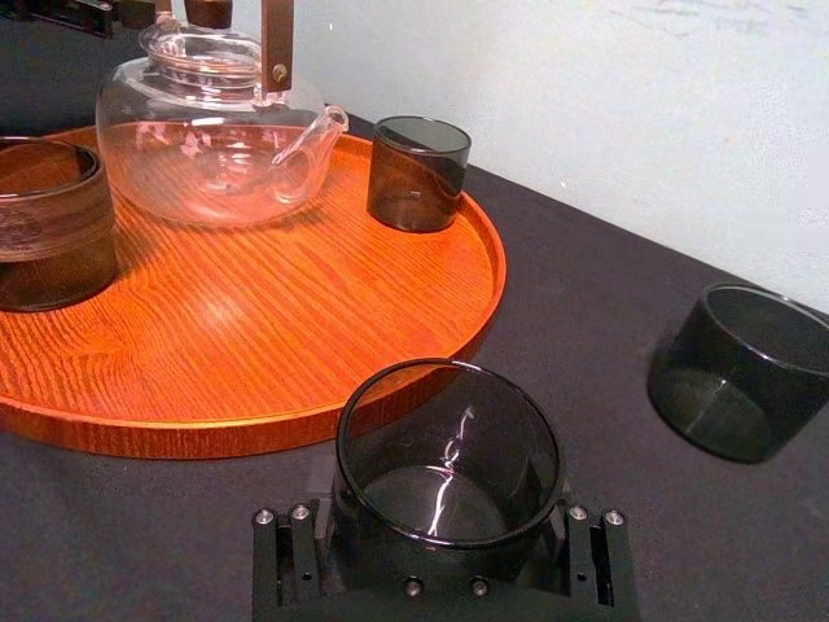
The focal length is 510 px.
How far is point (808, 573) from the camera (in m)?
0.20
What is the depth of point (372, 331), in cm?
26.6
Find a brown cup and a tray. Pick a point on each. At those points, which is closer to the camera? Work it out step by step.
Brown cup: pixel (56, 201), depth ~ 21.2 cm
Tray: pixel (228, 344), depth ~ 24.1 cm
Depths: 21.2 < 24.1
Answer: brown cup
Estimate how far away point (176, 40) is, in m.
0.29
